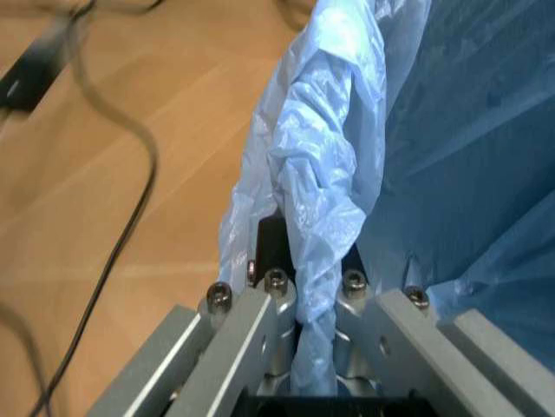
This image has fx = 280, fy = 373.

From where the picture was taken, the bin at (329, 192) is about 10 cm away.
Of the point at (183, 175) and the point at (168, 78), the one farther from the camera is the point at (168, 78).
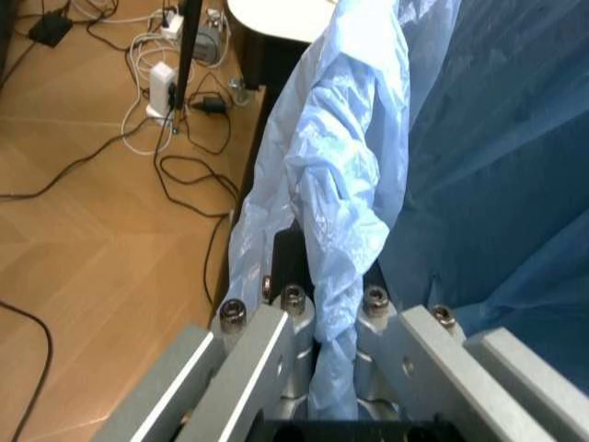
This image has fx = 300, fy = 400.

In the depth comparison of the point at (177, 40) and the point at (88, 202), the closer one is the point at (88, 202).
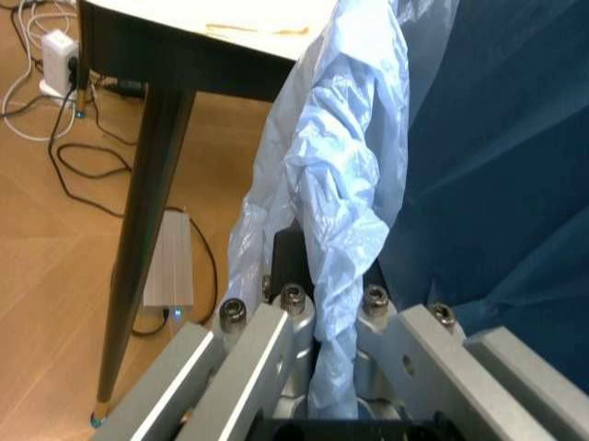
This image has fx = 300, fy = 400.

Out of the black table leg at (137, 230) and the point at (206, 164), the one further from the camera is the point at (206, 164).
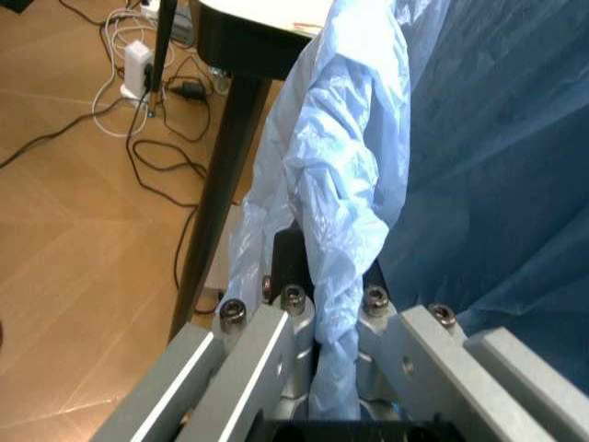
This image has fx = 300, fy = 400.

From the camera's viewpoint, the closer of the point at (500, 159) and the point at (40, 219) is the point at (500, 159).
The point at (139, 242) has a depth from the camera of 91 cm.
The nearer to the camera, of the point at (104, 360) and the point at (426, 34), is the point at (426, 34).
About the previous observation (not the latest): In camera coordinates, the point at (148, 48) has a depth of 20 cm.
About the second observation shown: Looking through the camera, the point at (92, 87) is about 116 cm away.
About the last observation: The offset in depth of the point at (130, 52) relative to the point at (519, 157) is 87 cm.
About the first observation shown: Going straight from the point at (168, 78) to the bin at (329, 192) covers 61 cm.
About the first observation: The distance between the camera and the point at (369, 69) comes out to 11 cm.
